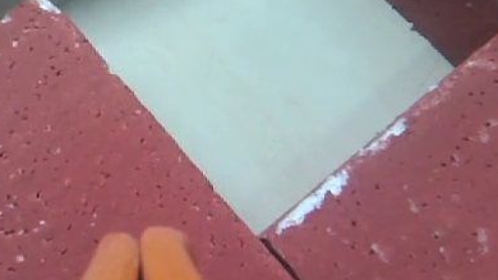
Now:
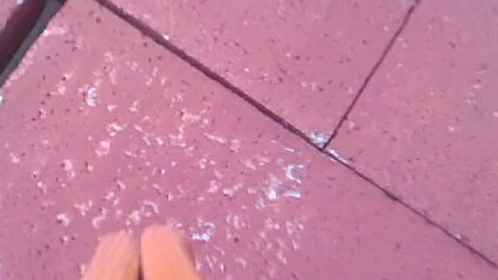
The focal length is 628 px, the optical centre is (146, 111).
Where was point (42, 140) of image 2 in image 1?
[452, 193]
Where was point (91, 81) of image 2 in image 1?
out of view
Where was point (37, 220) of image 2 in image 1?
out of view
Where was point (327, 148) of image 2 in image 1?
out of view
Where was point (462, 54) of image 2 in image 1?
out of view
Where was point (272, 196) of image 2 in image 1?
out of view
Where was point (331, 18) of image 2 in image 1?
out of view
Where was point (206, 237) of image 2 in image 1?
out of view
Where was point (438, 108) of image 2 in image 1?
out of view
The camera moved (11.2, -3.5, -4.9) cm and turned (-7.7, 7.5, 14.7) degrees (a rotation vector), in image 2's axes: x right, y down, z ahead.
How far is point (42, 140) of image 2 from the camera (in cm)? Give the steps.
In image 1: (452, 193)
Lens distortion: small
With the camera's turn undone = (452, 193) rotated by (7.7, -7.5, -14.7) degrees = (356, 41)
Disparity in x = 356 - 42 = 314 px
Pixels from centre = 356 - 146 = 210 px
Depth = (focal length × move right - pixels from centre × move ahead) / disparity = (628 × 11.2 - 210 × (-4.9)) / 314 = (7033.6 - (-1029)) / 314 = 8062.6 / 314 = 25.7 cm
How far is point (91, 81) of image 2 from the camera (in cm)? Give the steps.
In image 1: out of view, so can't triangulate
Depth ≈ 26.6 cm
